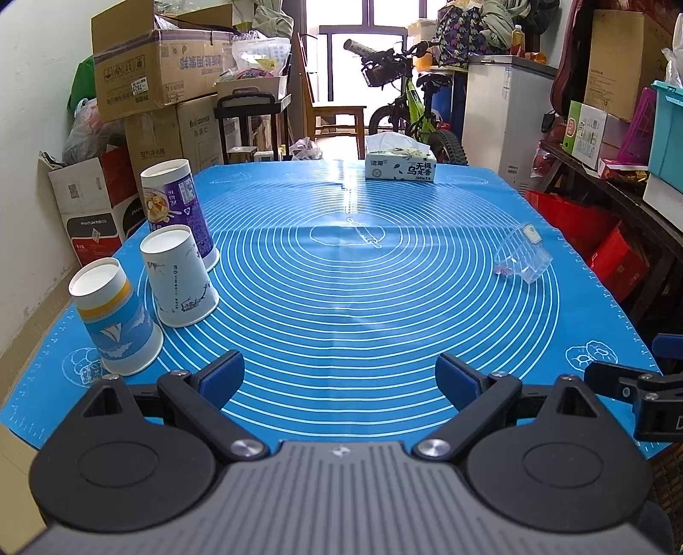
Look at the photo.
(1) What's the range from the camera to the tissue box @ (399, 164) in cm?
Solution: 54.9
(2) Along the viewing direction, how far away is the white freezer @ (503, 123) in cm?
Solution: 123.1
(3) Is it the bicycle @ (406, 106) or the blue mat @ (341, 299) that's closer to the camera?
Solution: blue mat
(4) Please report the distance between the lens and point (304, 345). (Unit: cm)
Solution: 25.8
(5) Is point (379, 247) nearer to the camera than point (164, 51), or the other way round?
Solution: point (379, 247)
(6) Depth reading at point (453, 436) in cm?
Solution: 6.3
